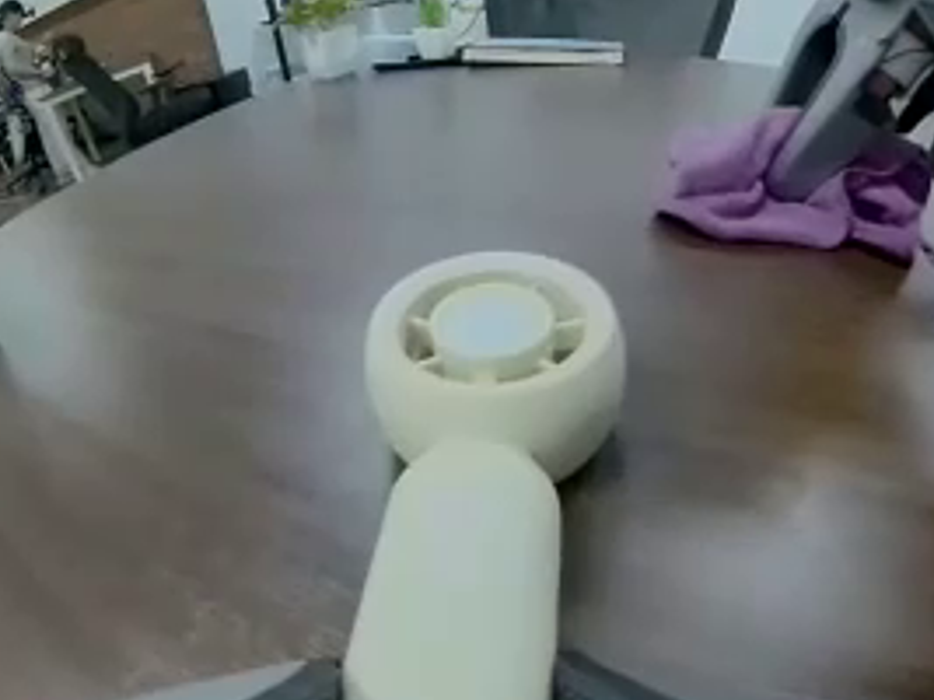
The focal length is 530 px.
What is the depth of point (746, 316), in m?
0.20
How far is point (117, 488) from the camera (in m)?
0.17
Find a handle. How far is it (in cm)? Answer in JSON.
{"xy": [456, 624], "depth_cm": 9.2}
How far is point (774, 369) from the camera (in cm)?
17.3
